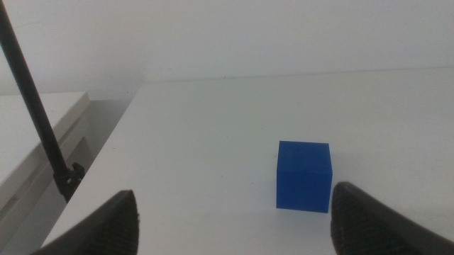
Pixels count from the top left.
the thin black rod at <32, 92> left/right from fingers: left 25.0 centimetres
